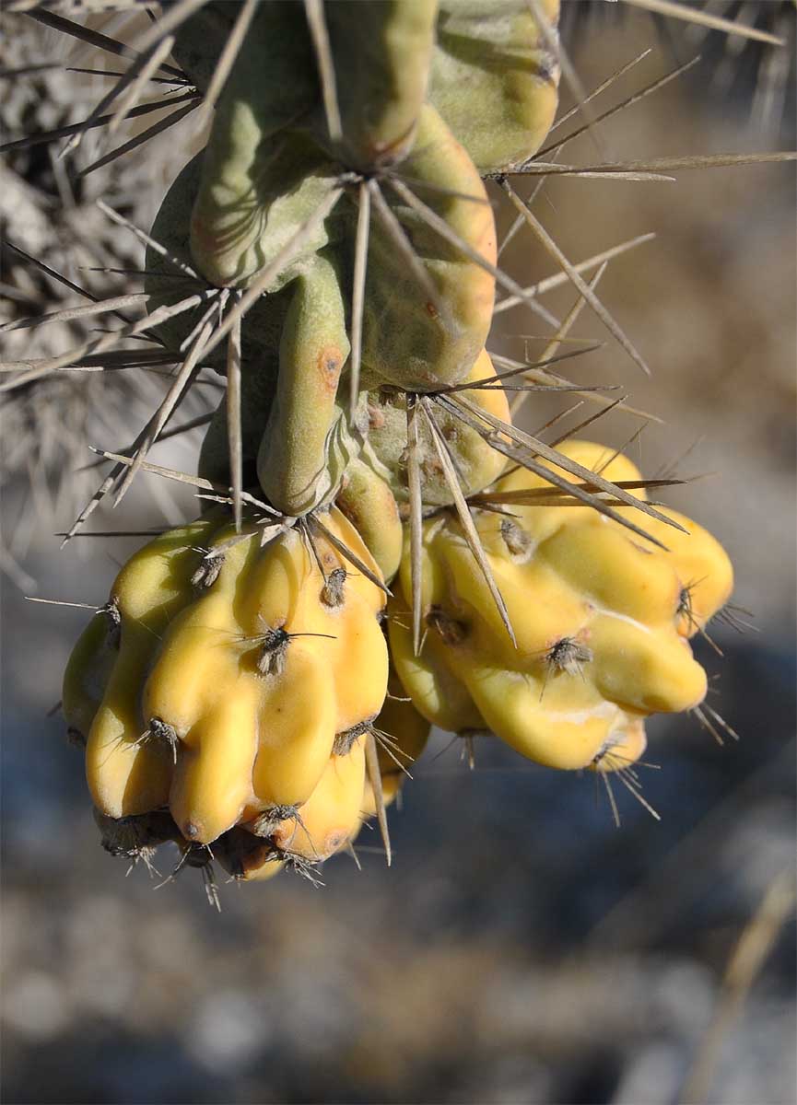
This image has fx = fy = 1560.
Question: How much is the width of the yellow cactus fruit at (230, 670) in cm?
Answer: Looks like 2.9 cm.

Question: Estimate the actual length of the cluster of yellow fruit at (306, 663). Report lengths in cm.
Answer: I'd say 6.4 cm.

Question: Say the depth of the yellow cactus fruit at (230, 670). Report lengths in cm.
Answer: The camera is 14.1 cm from the yellow cactus fruit at (230, 670).

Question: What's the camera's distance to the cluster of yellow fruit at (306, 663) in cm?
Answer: About 14.1 cm.

